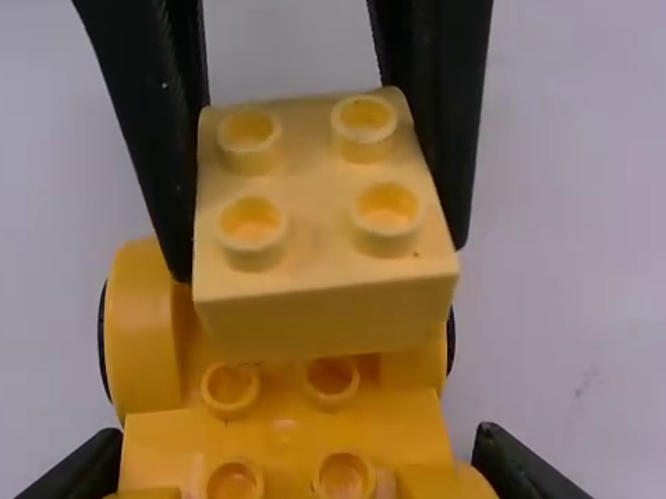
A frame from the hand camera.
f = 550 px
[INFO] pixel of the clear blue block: not in the image
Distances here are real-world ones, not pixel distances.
[INFO] point-to-point distance point (342, 367)–point (525, 50): 14.5 centimetres
[INFO] direct distance point (481, 393)–point (378, 425): 3.3 centimetres
[INFO] measured depth of the pale block at (315, 223): 7.1 centimetres
